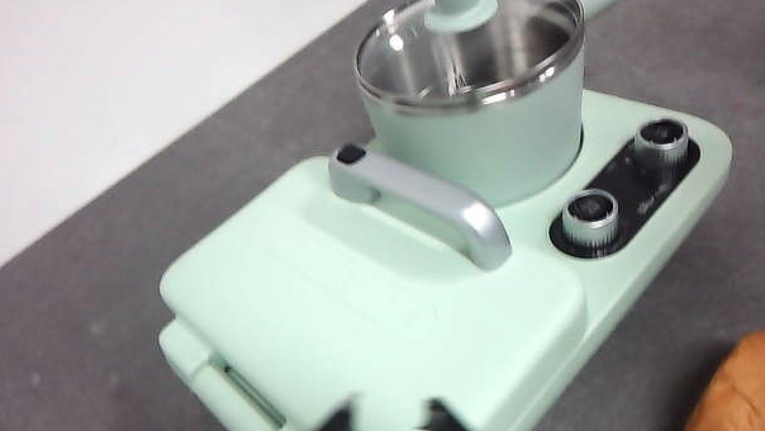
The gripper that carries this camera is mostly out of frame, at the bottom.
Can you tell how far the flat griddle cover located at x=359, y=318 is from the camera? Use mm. 333 mm, roughly.
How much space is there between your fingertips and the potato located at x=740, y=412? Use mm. roughly 236 mm
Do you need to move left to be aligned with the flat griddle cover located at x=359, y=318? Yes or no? yes
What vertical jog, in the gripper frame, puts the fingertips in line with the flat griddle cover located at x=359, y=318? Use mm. The gripper should go 67 mm down.
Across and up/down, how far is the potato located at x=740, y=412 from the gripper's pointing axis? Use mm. It's 170 mm right and 89 mm down.
